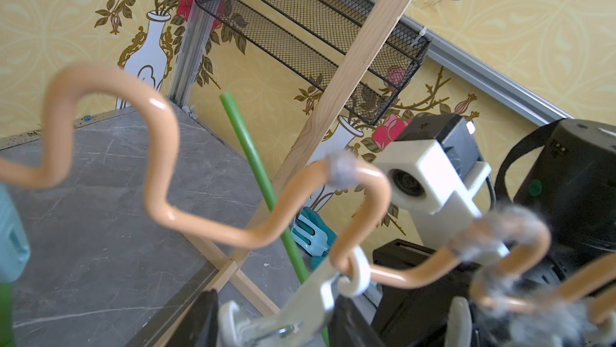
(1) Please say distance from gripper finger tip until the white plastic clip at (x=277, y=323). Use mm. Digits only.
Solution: 8
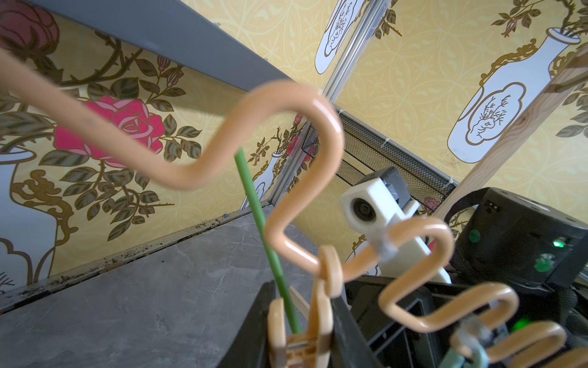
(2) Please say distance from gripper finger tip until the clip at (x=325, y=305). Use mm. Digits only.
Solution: 26
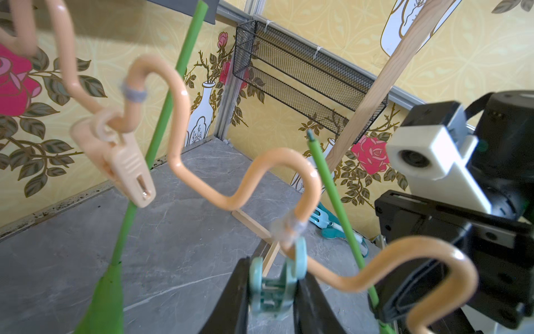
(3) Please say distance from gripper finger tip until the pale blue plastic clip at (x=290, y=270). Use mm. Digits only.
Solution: 21
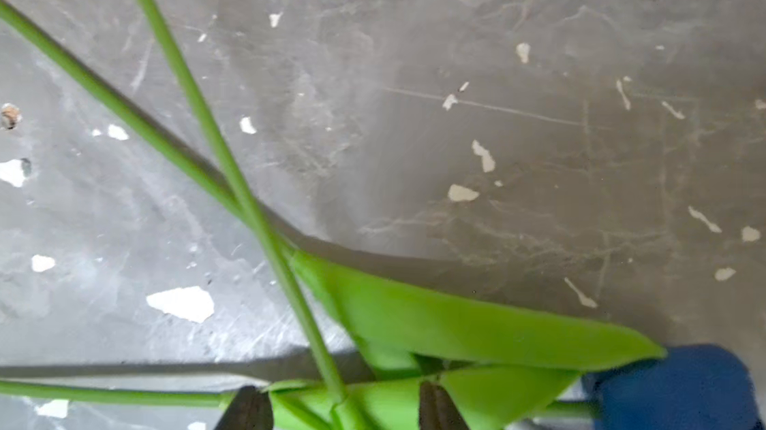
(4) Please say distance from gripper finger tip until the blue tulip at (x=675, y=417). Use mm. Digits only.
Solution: 92
